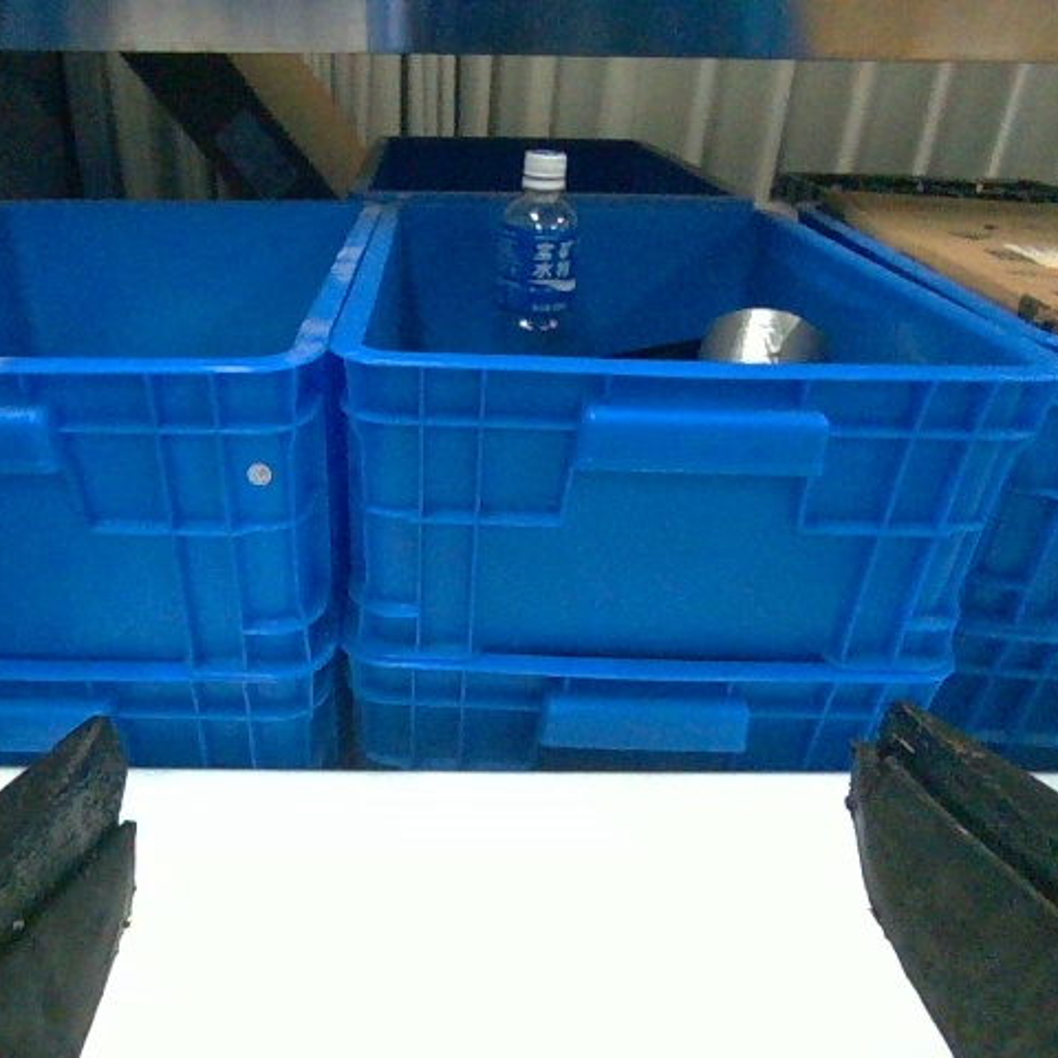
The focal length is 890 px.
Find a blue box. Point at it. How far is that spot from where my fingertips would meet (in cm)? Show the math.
Where the fingertips would meet: at (494, 751), depth ~ 10.0 cm
Blue box: at (560, 497), depth ~ 39.8 cm
Ahead = object depth - fingertip depth = 39.8 - 10.0 = 29.8 cm
Right of the fingertips ~ 5.5 cm
Down from the fingertips ~ -4.7 cm
Distance = sqrt(ahead**2 + right**2 + down**2) = sqrt(29.8**2 + 5.5**2 + (-4.7)**2) = 30.7 cm
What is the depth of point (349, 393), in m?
0.383
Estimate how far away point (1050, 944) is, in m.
0.071
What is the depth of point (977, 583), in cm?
46.8
